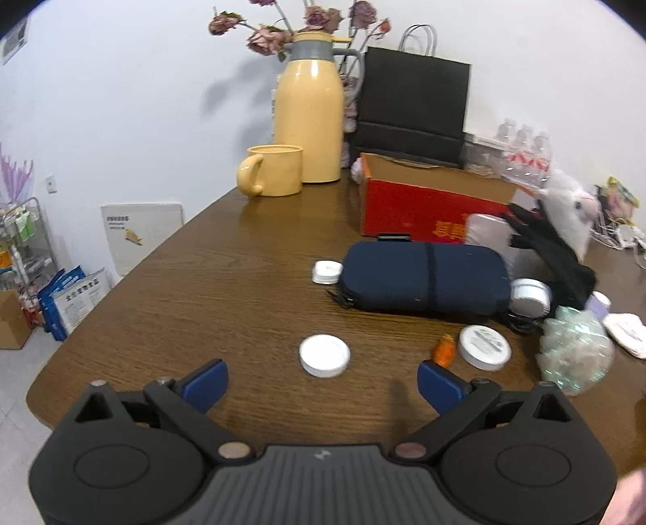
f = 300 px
If you extend the line from the small white cap at pixel (324,354) through the black glove beyond the black glove, does it keep heading left or right horizontally?
right
If a marble started at the black glove and rolled straight toward the left edge of the photo, would it cross the photo's centre line?
yes
Could the robot's hand less easily wrap fully around the navy pouch than around the small white cap at pixel (324,354)?
yes
When grasped by the same hand, would the navy pouch stick out further from the fingers than the small white cap at pixel (324,354)?
yes
Sorting the image centre and the red cardboard box at pixel (424,201) by x descending, which comes first, the centre or the object?
the object
